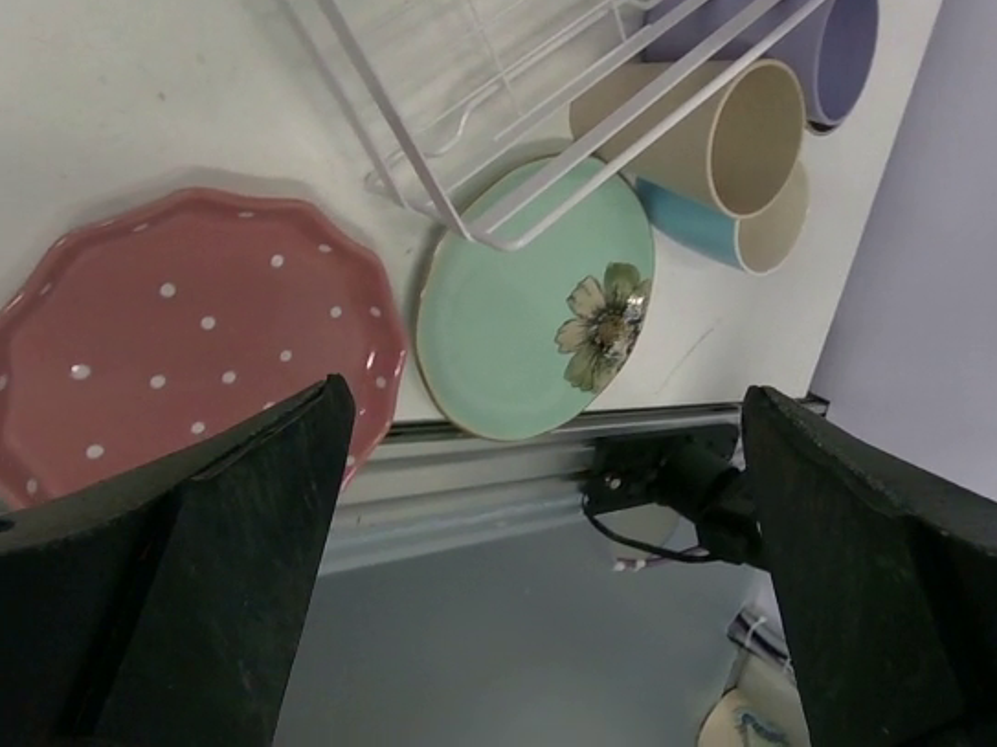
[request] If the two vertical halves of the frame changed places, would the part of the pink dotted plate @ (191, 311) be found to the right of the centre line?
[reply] yes
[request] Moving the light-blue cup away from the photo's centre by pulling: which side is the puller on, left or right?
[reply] right
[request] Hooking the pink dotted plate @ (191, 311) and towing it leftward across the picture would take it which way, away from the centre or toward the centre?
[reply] away from the centre
